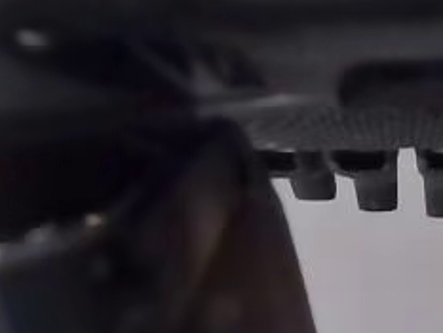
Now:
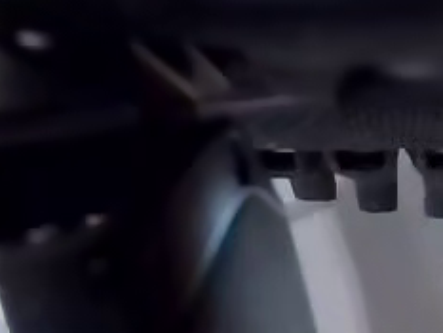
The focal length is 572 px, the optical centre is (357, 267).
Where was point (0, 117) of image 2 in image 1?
on the gripper
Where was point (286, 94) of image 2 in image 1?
on the gripper
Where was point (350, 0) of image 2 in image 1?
on the gripper
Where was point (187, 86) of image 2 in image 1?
on the gripper
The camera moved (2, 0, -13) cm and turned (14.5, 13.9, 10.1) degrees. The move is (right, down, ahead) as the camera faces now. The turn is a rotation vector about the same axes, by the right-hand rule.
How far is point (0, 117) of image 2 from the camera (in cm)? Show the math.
In image 1: it moves with the camera, so can't triangulate
Depth ≈ 5.4 cm
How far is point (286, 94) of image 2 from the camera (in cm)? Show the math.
In image 1: it moves with the camera, so can't triangulate
Depth ≈ 6.4 cm
